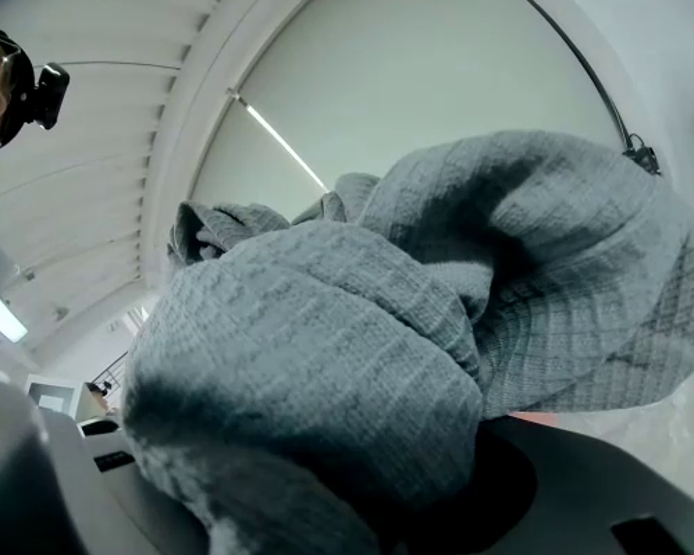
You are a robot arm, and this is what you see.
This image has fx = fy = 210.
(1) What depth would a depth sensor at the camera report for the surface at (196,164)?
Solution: Approx. 1.60 meters
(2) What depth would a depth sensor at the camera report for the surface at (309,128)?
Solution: Approx. 1.17 meters
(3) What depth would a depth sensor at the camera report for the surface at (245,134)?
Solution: Approx. 1.33 meters
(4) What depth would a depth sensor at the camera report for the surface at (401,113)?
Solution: Approx. 0.97 meters
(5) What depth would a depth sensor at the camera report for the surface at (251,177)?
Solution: Approx. 1.45 meters
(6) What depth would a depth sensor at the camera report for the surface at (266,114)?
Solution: Approx. 1.22 meters
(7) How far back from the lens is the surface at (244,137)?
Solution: Approx. 1.34 meters
